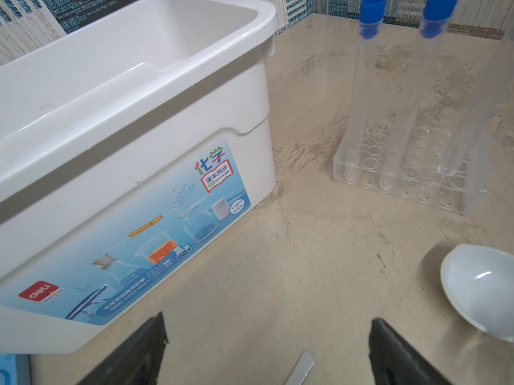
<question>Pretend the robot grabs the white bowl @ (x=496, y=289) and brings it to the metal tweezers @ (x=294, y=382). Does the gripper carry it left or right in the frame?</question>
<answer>left</answer>
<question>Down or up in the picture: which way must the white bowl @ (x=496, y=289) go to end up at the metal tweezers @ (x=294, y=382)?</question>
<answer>down</answer>
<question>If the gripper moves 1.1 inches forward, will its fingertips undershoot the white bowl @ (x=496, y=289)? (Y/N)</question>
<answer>Y</answer>
